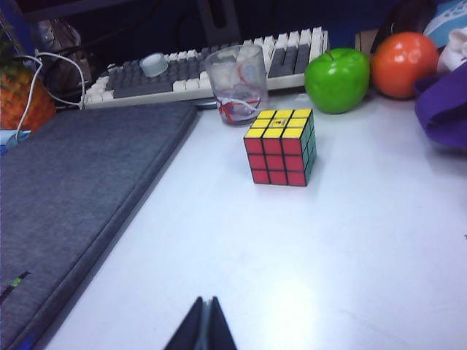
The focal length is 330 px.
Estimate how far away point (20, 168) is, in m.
0.465
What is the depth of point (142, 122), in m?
0.497
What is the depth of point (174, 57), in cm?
62.5
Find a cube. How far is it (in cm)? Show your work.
Pixel: (279, 140)
Opposite edges: (280, 110), (280, 184)
Span in pixels = 184 - 110 = 74 px
Actual span ~ 7.7 cm
Distance from the camera = focal length * actual span / span in pixels = 330 * 7.7 / 74 = 34.3 cm
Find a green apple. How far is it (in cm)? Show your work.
Pixel: (338, 74)
Opposite edges: (337, 48), (337, 113)
Span in pixels = 113 - 48 = 65 px
Actual span ~ 8.1 cm
Distance from the camera = focal length * actual span / span in pixels = 330 * 8.1 / 65 = 41.1 cm
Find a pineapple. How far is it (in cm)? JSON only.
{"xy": [15, 74], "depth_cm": 57.6}
